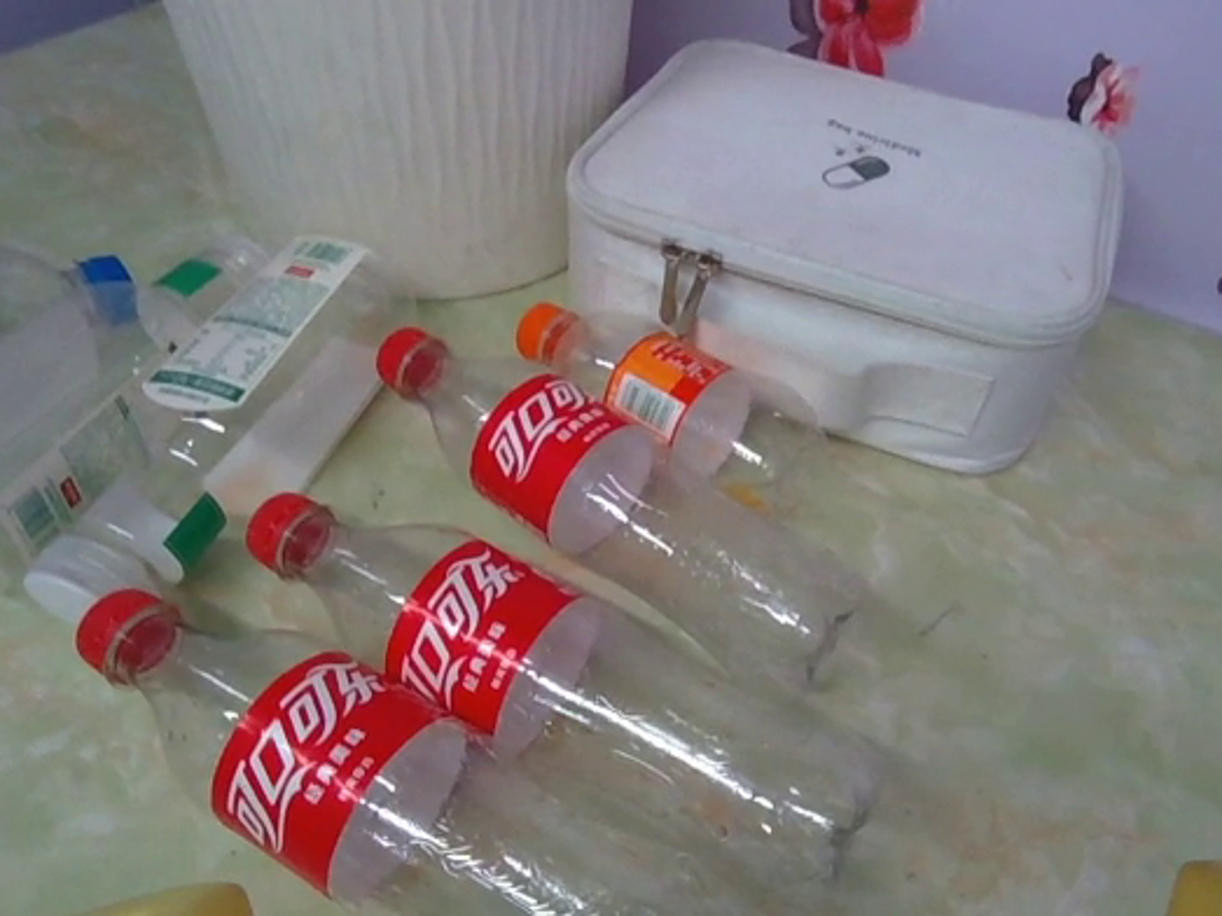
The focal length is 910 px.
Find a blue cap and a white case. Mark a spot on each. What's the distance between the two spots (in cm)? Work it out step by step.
Blue cap: at (108, 274), depth ≈ 41.4 cm
White case: at (912, 239), depth ≈ 41.6 cm
Difference in the image plane ≈ 37.0 cm
Depth difference = 41.6 − 41.4 = 0.2 cm
Distance = √(difference in the image plane² + depth difference²) = √(37.0² + 0.2²) = 37.0 cm
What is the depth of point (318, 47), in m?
0.388
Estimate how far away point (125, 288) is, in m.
0.395
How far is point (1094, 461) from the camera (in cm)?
46.6
